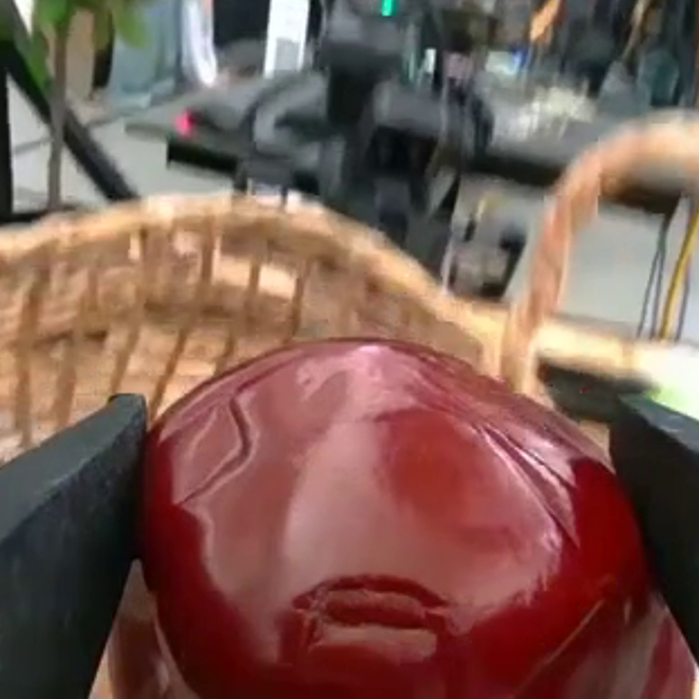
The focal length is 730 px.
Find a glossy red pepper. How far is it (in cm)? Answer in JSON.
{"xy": [396, 554], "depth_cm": 7.8}
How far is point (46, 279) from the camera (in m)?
0.289
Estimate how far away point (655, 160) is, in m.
0.181
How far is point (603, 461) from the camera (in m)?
0.100
